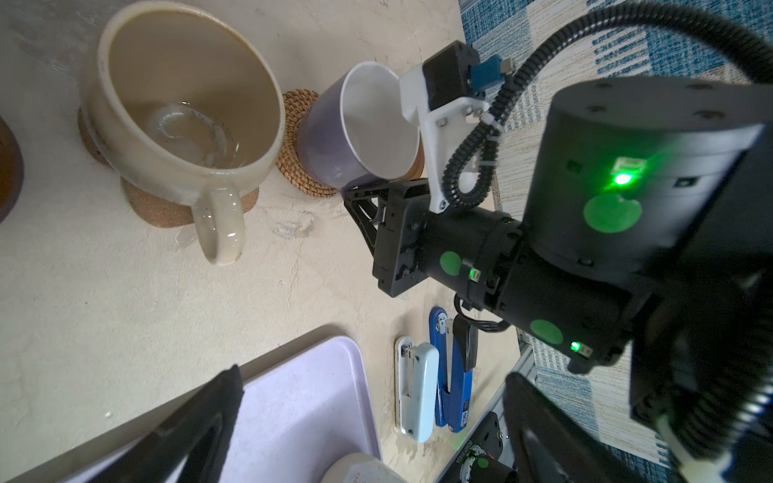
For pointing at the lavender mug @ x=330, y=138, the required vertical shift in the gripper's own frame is up.
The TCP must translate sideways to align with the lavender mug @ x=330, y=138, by 3.1 cm to the left.
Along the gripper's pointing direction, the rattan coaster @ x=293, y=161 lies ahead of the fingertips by 21.3 cm.
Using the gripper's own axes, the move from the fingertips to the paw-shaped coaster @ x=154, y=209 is 15.5 cm to the left, 1.4 cm up and 12.3 cm forward.
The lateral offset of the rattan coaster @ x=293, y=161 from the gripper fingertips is 7.5 cm to the left.
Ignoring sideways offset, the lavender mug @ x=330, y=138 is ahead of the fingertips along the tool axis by 17.0 cm.
